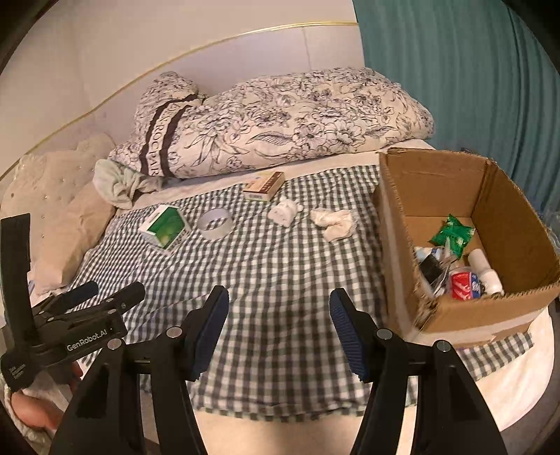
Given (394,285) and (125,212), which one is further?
(125,212)

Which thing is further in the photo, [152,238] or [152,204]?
[152,204]

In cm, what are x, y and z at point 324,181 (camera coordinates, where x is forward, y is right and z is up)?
(52.3, 11.2, 13.4)

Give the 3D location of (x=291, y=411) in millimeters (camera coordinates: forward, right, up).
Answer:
(191, 13, -205)

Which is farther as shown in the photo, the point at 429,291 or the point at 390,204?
the point at 390,204

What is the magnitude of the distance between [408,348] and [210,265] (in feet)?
1.237

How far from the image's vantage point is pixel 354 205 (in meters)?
0.440

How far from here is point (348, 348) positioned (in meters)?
0.084

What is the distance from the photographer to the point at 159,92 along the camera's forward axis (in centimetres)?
73.5

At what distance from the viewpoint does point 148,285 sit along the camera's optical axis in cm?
38.3

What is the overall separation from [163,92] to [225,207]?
73.5 cm

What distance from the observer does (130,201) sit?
0.698m

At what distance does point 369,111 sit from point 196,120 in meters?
0.564

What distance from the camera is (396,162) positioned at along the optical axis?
0.306 meters

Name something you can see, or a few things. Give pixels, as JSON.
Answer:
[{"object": "white bottle", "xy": [484, 270]}, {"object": "green packet", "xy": [451, 235]}]

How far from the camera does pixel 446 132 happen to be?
3.749ft

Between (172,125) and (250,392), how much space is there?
74.3 cm

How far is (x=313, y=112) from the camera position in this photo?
0.598 m
